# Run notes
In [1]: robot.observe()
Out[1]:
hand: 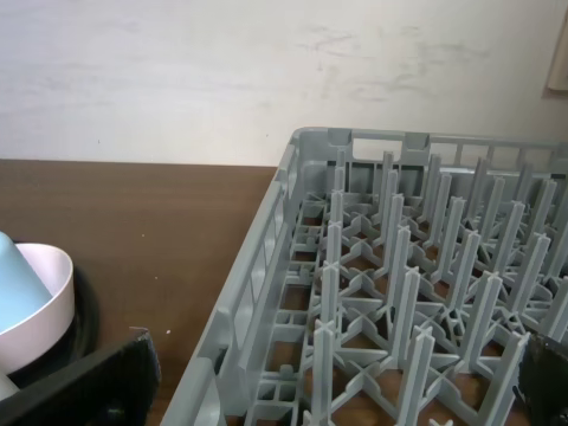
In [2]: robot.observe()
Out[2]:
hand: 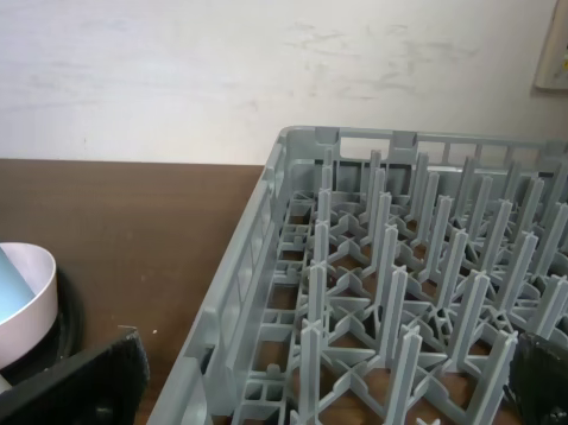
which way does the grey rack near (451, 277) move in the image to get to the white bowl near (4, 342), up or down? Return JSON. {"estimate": "down"}
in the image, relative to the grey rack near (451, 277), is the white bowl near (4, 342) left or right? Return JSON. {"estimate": "left"}
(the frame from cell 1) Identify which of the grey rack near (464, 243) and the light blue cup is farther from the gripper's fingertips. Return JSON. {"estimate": "light blue cup"}
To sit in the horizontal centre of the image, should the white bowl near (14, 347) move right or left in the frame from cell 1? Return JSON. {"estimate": "right"}
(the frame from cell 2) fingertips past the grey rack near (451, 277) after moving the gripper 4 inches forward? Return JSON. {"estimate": false}
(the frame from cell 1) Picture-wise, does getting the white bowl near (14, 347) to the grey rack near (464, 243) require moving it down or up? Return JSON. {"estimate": "up"}
